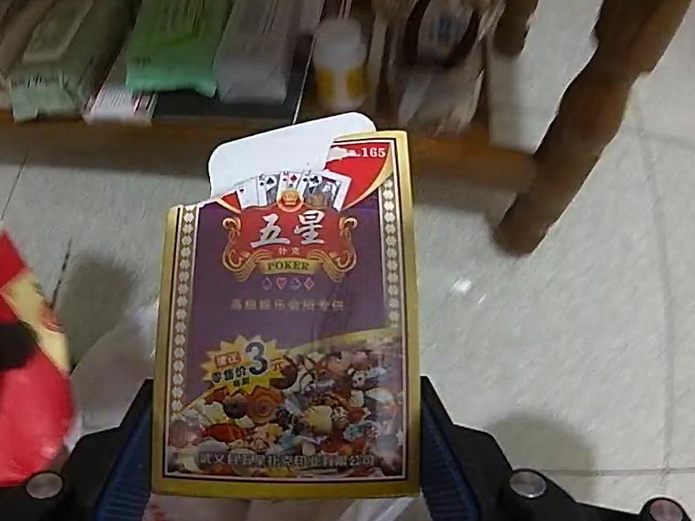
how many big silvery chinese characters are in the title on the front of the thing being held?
two
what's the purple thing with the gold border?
it's a box for poker playing cards.
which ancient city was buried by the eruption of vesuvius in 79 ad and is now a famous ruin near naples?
pompeii
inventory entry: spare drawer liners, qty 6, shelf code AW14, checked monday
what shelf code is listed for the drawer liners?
AW14
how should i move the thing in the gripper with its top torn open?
squeeze its sides gently so it doesn't crush, and keep the open end up so nothing slips out.
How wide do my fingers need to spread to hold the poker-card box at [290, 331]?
About 2.2 inches
